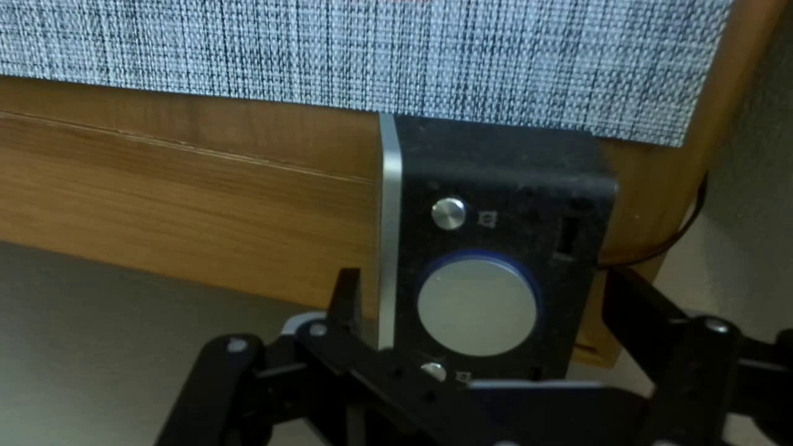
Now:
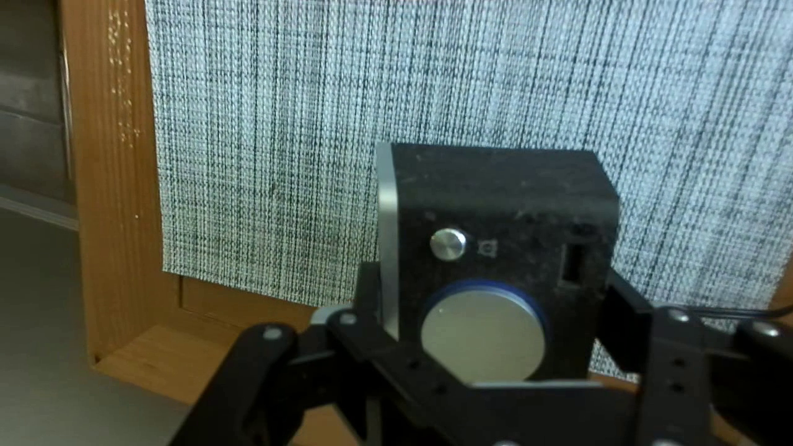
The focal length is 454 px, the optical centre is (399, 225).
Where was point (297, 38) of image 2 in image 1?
out of view
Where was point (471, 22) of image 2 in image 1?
out of view
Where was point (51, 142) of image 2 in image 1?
out of view
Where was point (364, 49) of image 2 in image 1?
out of view
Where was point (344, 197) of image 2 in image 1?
out of view
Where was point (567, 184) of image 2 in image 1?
moved
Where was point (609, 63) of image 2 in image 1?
out of view
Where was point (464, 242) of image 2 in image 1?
moved
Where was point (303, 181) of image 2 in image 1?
out of view
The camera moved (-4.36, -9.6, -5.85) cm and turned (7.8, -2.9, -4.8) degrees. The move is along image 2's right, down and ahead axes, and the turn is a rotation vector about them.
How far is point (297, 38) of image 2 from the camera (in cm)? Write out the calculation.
Match in image 1: out of view, so can't triangulate
Estimated depth: about 22.6 cm
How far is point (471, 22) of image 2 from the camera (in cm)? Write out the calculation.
Match in image 1: out of view, so can't triangulate
Estimated depth: about 20.6 cm
